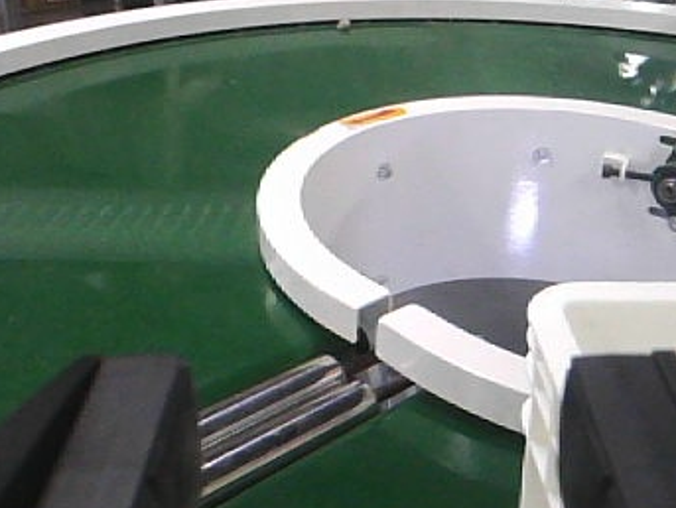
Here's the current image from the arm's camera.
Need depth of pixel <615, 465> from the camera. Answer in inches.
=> 3.8 inches
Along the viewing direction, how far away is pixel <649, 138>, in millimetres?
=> 1088 millimetres
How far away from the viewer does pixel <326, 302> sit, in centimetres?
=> 75.2 centimetres
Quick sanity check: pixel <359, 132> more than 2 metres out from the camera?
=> No
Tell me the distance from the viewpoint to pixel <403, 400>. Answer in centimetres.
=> 69.9 centimetres
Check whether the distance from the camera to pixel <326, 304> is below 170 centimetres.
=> Yes
